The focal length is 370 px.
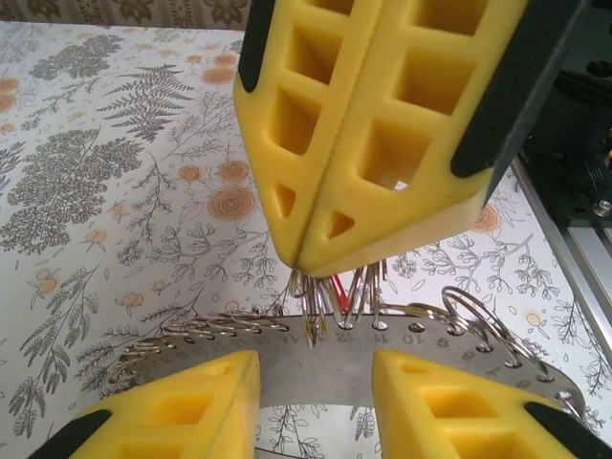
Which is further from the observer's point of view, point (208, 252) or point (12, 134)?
point (12, 134)

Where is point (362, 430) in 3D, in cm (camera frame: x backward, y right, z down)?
(-20.2, 2.9, 11.0)

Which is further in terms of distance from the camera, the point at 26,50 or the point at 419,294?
the point at 26,50

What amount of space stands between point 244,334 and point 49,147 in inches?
13.22

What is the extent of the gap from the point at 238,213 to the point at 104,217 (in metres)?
0.107

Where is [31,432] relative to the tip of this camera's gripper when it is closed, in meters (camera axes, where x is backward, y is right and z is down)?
(-0.103, -0.150, 0.074)

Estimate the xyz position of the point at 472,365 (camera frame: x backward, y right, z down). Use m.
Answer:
(-0.122, 0.054, 0.045)

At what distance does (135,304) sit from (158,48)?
15.38 inches

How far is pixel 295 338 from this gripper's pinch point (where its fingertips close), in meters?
0.037

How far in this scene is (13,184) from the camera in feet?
1.045

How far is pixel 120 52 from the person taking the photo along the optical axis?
1.585 feet

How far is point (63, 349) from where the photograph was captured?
22.6cm

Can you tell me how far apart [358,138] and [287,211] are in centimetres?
2.1

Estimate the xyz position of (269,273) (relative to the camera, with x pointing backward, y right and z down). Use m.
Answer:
(-0.267, -0.029, 0.031)

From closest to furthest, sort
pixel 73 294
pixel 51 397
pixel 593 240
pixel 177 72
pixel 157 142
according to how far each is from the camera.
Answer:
pixel 51 397
pixel 73 294
pixel 593 240
pixel 157 142
pixel 177 72

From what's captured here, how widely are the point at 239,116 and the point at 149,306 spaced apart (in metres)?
0.208

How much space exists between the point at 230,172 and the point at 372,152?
283 mm

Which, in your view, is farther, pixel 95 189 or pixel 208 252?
pixel 95 189

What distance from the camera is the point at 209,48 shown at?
1.630 feet

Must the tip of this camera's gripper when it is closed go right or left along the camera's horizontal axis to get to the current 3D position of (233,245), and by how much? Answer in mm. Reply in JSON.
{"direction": "left", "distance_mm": 59}

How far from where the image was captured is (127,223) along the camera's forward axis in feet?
0.965

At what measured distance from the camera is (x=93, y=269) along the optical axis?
265 mm

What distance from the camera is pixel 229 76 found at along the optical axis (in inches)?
17.60

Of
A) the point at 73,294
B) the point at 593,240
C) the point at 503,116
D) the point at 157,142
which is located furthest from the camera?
the point at 157,142

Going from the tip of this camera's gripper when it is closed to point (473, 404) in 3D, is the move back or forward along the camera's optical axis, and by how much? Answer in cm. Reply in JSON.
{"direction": "back", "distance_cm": 2.4}

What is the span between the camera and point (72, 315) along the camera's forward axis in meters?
0.242

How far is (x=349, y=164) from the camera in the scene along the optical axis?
66mm
